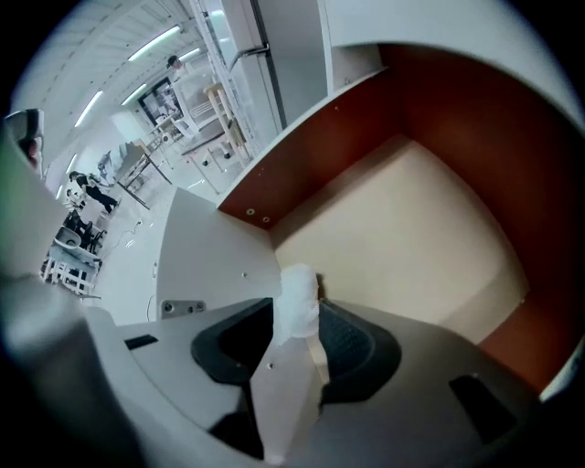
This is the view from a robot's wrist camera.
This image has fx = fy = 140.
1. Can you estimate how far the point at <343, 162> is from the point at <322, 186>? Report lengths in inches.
1.7in.
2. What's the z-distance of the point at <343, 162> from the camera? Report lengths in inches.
6.4in.
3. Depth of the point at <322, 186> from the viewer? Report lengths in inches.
7.2in.
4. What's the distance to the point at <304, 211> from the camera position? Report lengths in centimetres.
19.0cm.
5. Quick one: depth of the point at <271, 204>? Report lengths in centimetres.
18.1cm.
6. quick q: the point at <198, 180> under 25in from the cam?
No.
